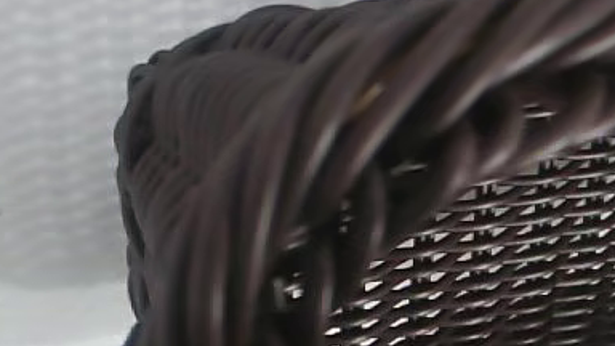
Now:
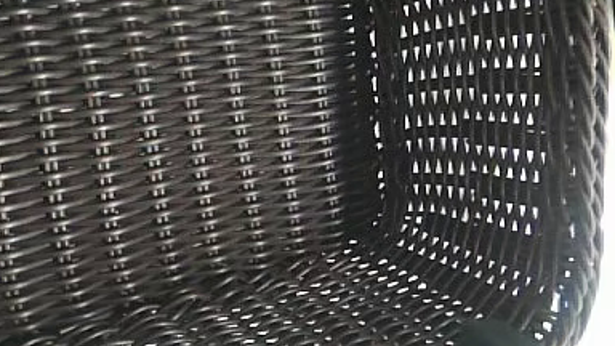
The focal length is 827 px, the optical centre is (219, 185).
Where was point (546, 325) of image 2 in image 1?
out of view
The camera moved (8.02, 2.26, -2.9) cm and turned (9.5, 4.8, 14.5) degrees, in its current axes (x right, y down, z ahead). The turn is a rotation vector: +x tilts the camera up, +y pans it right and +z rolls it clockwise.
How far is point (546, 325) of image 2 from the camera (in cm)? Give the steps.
Same point in image 1: out of view, so can't triangulate
Estimated depth ~ 32.0 cm
